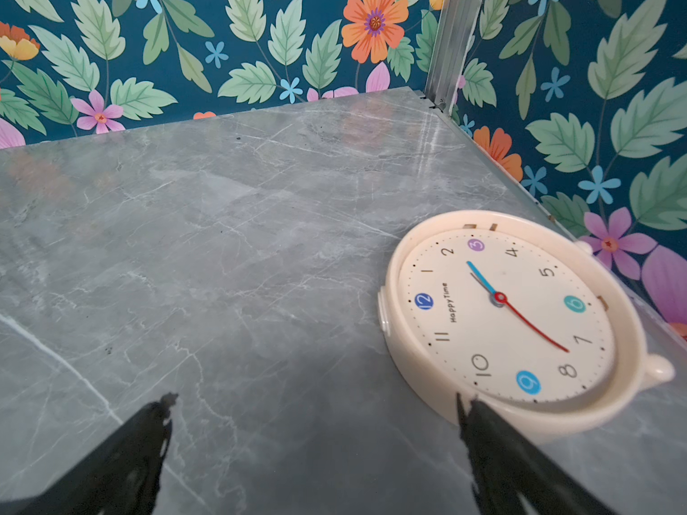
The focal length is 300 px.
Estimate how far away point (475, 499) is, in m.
0.141
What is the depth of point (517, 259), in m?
0.186
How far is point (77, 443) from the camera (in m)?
0.163
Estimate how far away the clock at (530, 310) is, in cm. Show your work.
True size ≈ 12.4 cm
Edge pixels: (413, 390), (600, 263)
Size in pixels = √((600 - 413)² + (390 - 263)²) = 226 px
Distance from the camera = focal length × true size / size in pixels = 300 × 12.4 / 226 = 16.5 cm
